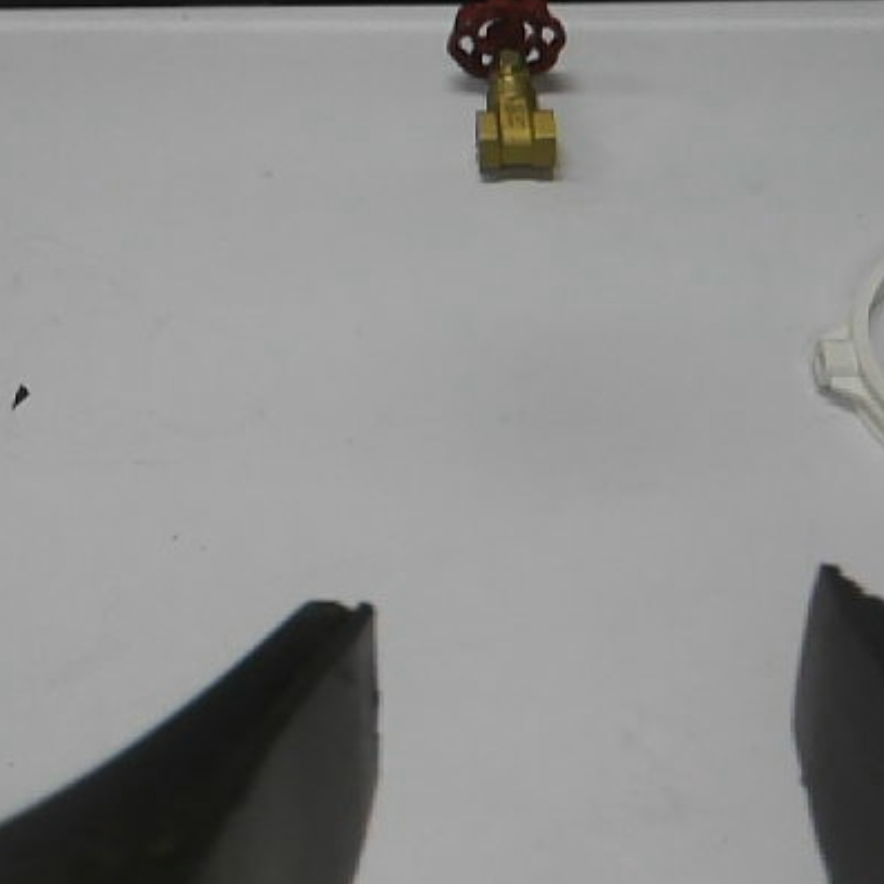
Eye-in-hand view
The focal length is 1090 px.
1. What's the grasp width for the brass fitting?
0.031 m
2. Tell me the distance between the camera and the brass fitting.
0.465 m
